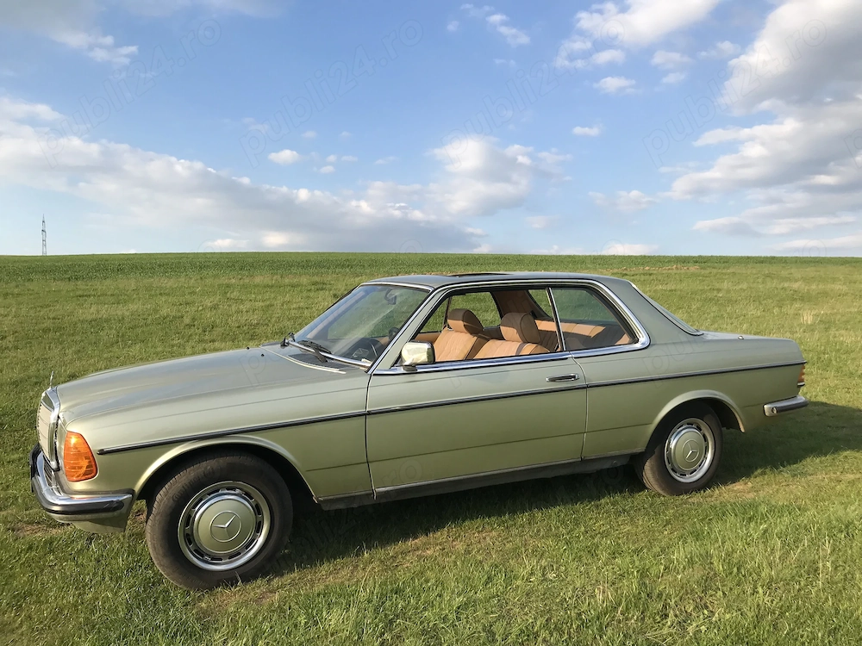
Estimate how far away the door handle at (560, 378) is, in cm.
365.3
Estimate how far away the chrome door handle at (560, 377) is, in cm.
365.3
